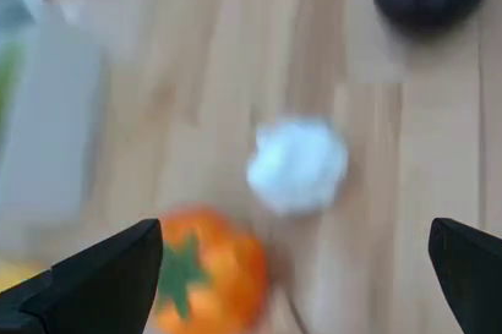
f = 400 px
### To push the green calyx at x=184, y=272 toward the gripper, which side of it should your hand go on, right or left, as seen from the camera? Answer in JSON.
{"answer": "left"}

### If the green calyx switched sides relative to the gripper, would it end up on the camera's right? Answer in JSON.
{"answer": "yes"}

